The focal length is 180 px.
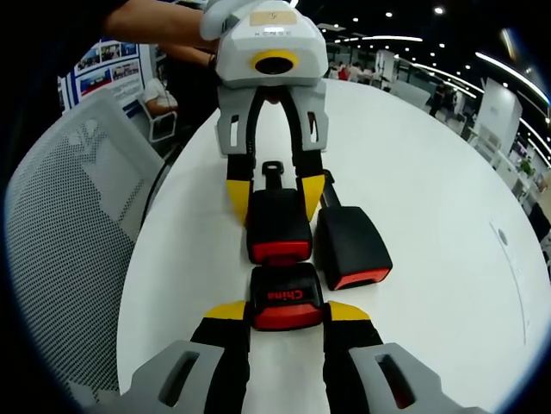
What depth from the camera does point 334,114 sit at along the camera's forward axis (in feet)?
1.450

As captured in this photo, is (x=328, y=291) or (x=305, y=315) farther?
(x=328, y=291)

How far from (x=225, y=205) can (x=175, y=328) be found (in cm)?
14.3

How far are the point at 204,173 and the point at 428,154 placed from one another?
496 mm

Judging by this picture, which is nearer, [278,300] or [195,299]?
[278,300]

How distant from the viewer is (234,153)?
149mm

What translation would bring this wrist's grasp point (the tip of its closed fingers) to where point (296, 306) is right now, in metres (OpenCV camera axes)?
(0.006, -0.003, -0.021)

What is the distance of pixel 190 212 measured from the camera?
0.648 feet

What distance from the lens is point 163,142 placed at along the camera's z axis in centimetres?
125.0

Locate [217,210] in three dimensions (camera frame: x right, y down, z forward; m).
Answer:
(-0.072, -0.004, 0.200)

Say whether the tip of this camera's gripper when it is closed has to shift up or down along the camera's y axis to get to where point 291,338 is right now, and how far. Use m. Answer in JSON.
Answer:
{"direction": "down", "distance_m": 0.033}

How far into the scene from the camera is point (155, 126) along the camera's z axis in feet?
3.916

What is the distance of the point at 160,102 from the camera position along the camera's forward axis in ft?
3.894

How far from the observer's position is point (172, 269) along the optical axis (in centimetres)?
14.9

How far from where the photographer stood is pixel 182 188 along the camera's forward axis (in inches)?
8.90

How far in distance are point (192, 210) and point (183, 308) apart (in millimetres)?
114

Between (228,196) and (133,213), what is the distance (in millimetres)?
162

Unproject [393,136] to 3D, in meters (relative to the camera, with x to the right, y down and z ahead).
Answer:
(0.284, -0.196, 0.371)

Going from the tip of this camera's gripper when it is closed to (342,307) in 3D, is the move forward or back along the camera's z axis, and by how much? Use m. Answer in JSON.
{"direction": "back", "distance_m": 0.032}

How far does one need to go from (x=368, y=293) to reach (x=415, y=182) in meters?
0.224

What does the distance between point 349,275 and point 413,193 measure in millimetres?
203

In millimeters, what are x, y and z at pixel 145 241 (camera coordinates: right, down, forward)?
(-155, 32, 167)

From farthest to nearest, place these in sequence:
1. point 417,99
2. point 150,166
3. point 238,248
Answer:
point 417,99
point 150,166
point 238,248

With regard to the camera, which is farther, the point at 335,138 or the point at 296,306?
the point at 335,138

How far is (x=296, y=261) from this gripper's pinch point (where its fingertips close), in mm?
31

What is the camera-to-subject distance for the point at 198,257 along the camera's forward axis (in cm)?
16.0

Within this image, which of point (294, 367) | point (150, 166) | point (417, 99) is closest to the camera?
point (294, 367)
